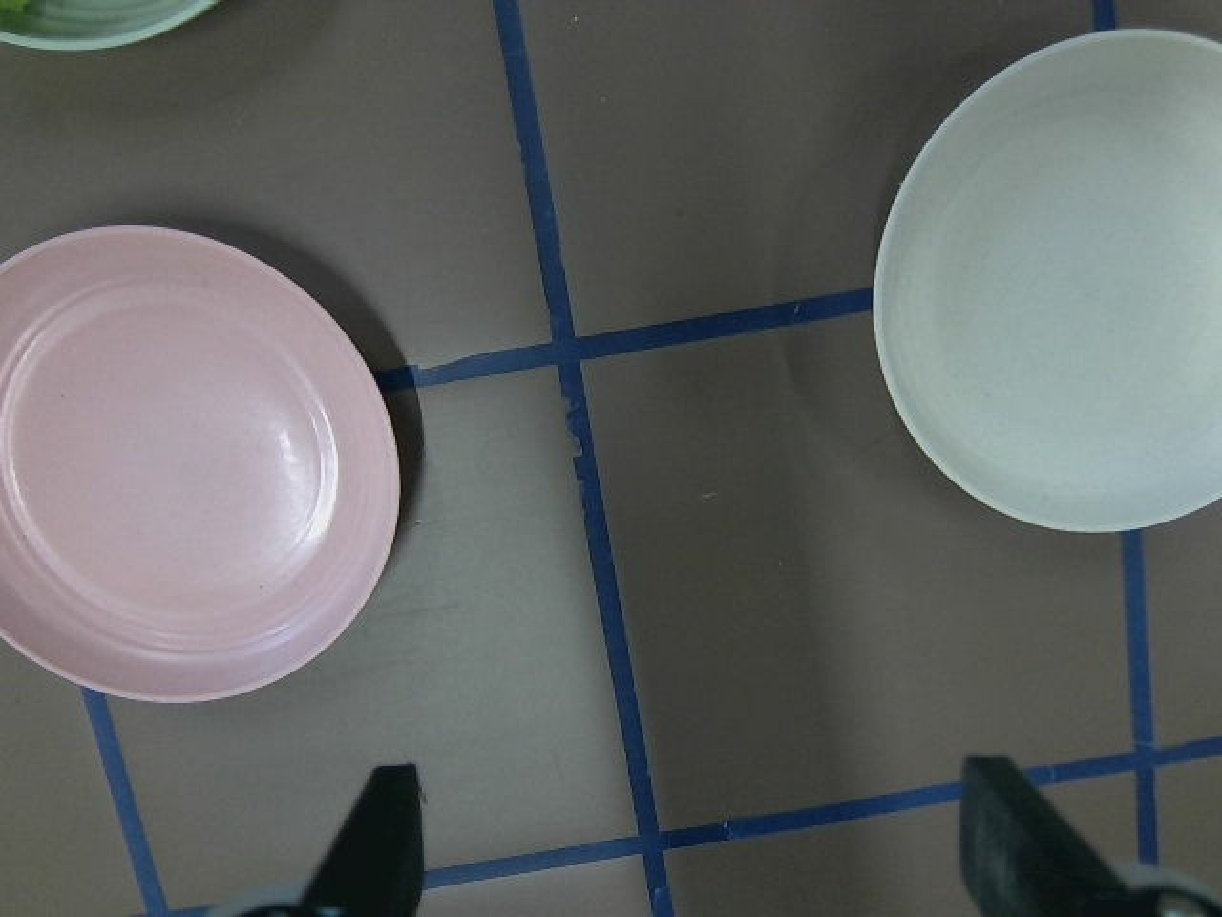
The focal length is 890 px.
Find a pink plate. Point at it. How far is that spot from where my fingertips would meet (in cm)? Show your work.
Where the fingertips would meet: pixel (684, 779), depth ≈ 16.0 cm
Pink plate: pixel (201, 467), depth ≈ 39.0 cm
Ahead = object depth - fingertip depth = 39.0 - 16.0 = 23.0 cm
Right of the fingertips ≈ -19.5 cm
Down from the fingertips ≈ -5.5 cm
Total distance = √(ahead² + right² + down²) = √(23.0² + (-19.5)² + (-5.5)²) = 30.7 cm
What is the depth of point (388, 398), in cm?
38.9
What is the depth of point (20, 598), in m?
0.387
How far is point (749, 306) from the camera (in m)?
0.384
